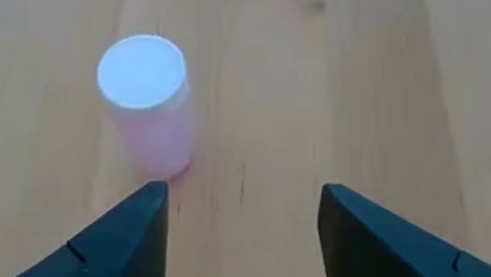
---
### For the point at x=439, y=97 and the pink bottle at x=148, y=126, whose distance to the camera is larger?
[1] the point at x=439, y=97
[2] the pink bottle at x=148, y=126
[1]

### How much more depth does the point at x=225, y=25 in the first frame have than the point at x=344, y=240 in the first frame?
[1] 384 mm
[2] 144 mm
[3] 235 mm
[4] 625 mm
[2]

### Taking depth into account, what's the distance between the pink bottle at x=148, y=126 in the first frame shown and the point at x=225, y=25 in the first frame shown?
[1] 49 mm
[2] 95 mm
[2]

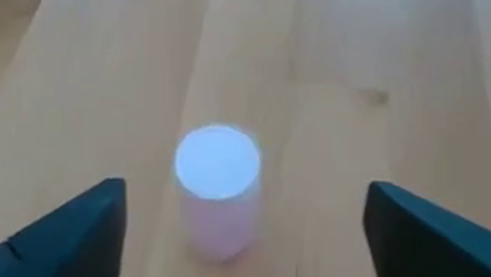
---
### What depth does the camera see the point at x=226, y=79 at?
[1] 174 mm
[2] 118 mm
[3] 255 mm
[3]

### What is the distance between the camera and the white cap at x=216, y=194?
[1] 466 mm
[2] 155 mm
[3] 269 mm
[2]

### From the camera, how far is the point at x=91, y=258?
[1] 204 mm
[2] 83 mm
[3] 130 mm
[2]

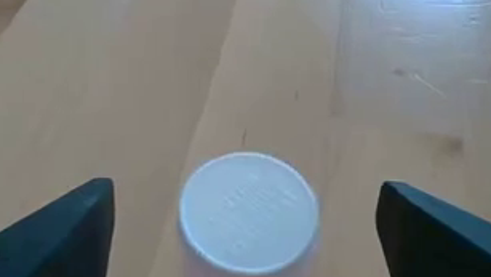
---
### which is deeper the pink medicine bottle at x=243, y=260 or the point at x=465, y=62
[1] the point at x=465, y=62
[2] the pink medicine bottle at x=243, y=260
[1]

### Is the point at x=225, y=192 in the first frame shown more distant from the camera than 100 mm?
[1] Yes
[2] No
[1]

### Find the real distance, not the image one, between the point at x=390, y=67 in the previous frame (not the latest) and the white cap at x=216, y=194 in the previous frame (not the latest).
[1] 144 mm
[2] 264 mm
[1]

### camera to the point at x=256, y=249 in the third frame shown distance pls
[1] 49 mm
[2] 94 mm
[2]

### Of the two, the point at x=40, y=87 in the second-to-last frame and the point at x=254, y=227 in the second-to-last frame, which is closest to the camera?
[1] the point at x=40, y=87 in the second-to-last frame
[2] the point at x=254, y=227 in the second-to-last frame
[2]

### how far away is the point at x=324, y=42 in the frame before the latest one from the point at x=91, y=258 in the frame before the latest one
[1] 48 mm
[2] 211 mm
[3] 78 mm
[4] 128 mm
[2]

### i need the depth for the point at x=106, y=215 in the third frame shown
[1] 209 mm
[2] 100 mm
[2]

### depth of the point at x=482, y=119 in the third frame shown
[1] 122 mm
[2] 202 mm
[2]

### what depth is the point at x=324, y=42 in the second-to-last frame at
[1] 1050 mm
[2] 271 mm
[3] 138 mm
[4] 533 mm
[2]

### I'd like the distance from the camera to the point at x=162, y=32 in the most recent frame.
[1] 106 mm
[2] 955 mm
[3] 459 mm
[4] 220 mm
[4]

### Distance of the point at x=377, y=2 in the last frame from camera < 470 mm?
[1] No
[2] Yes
[2]

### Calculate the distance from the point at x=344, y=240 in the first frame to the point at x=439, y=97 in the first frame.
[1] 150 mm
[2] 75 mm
[1]

